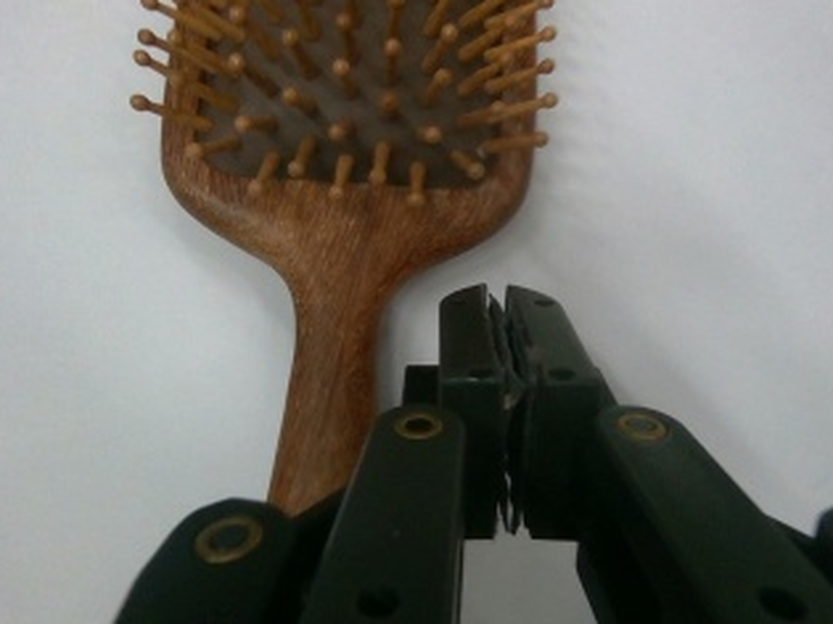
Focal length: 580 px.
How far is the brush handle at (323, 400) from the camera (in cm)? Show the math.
Real size ~ 1.7 cm
Edges: (289, 396), (373, 406)
Apparent size = sqrt((373 - 289)**2 + (406 - 396)**2) = 85 px
Distance = focal length * real size / apparent size = 580 * 1.7 / 85 = 11.6 cm
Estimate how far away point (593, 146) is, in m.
0.144
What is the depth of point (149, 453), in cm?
12.3
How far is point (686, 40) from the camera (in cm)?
15.1
